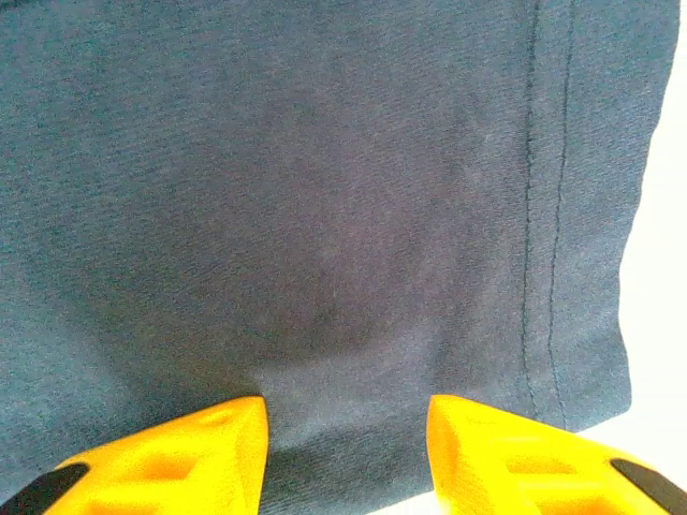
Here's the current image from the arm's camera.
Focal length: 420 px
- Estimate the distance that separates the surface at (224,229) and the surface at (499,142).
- Roughly 59 millimeters.
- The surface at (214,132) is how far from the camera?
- 69 millimeters from the camera.
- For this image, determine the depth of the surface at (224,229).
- 77 millimeters, roughly.
